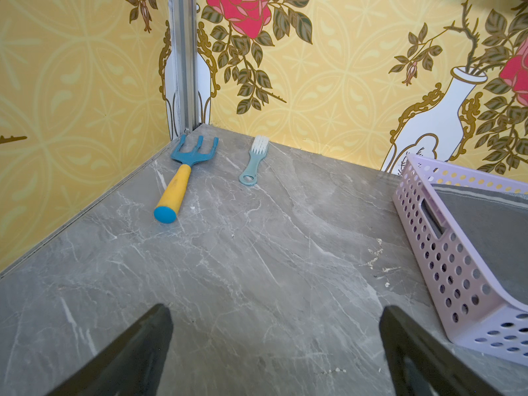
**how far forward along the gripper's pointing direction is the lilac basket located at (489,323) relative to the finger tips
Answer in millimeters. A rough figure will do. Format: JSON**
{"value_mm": 57}

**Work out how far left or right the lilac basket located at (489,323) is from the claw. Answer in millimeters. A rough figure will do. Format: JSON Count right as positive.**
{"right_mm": 183}

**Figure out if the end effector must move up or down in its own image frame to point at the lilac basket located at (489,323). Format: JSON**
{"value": "down"}

